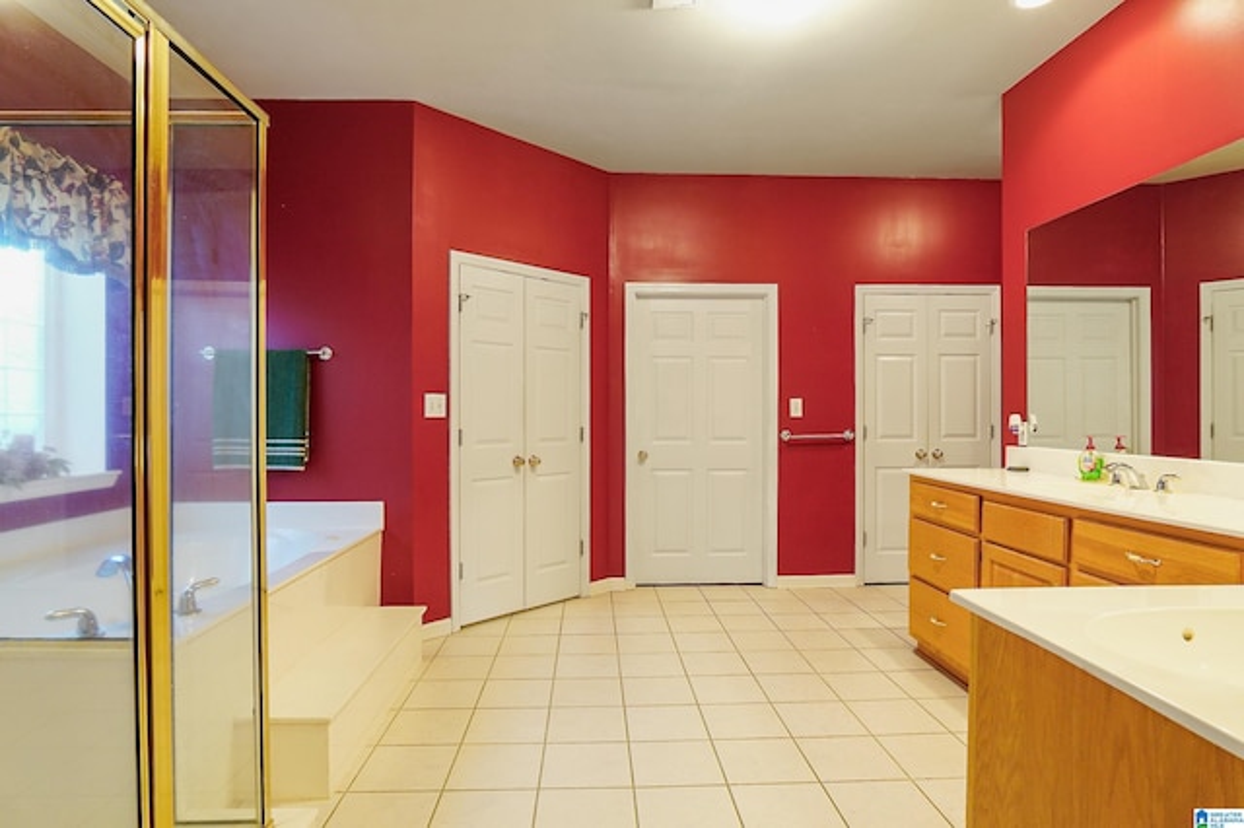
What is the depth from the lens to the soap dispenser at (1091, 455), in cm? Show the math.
Edge pixels: (1090, 435), (1087, 481)
True size across the view ≈ 17.9 cm
Apparent size = √((1090 − 1087)² + (481 − 435)²) = 46 px
Focal length ≈ 630 px
Distance = focal length × true size / apparent size = 630 × 17.9 / 46 = 245.2 cm
